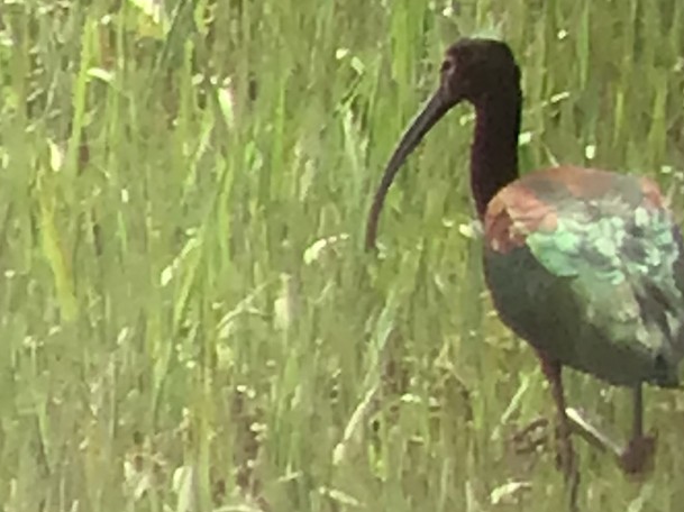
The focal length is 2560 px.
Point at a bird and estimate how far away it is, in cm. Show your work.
Location: (564, 256)
Edge pixels: (447, 49), (653, 458)
Span in pixels = sqrt((653 - 447)^2 + (458 - 49)^2) = 458 px
True span: about 32.0 cm
Depth = focal length * true span / span in pixels = 2560 * 32.0 / 458 = 178.9 cm
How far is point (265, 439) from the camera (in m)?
1.789
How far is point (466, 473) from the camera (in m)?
1.805
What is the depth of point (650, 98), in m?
1.829
